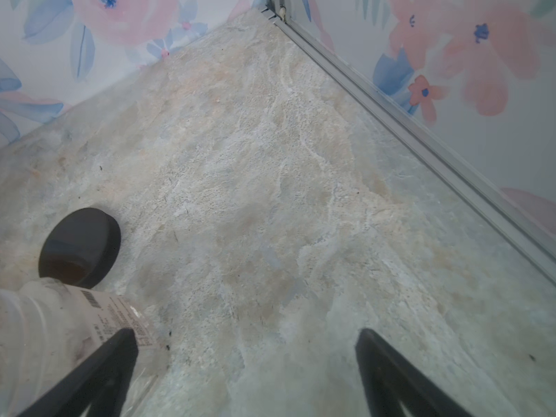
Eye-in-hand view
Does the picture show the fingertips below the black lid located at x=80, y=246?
Yes.
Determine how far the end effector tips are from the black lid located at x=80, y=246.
10.3 in.
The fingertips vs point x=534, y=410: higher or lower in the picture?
Higher.
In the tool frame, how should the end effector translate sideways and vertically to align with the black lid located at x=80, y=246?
Left by 7.7 in, down by 2.7 in.
